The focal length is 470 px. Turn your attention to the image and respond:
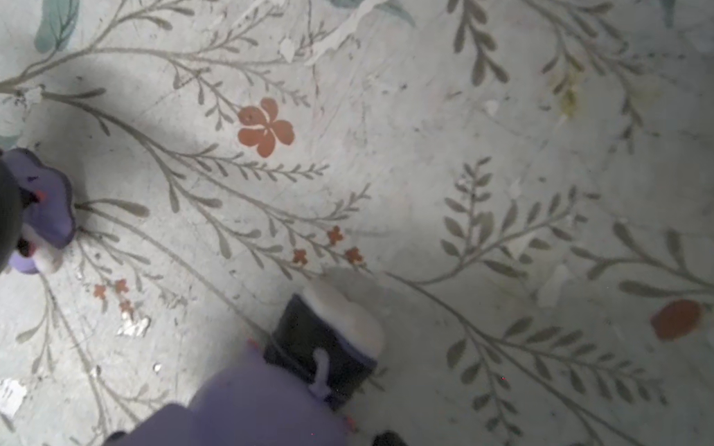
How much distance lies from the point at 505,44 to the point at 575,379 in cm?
7.5

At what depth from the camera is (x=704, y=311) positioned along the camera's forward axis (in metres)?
0.124

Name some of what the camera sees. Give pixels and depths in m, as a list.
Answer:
- floral-patterned mat (549,111): 0.121 m

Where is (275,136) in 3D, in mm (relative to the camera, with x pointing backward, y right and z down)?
(-117, -22, -21)

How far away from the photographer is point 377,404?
12.1 cm

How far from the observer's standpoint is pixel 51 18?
112mm

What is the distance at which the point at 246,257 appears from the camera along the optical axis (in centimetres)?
11.7

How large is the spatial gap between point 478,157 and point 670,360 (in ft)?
0.192

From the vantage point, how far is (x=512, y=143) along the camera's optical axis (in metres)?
0.120

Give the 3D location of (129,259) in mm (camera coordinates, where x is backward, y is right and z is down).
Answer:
(-115, -61, 9)

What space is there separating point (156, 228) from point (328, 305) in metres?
0.050

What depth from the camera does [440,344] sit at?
0.121 m

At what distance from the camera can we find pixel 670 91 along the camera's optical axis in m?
0.122

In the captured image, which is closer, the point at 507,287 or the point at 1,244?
the point at 1,244

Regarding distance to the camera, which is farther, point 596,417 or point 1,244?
point 596,417

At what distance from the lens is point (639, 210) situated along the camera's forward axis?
0.123m

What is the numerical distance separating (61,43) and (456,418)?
0.137m
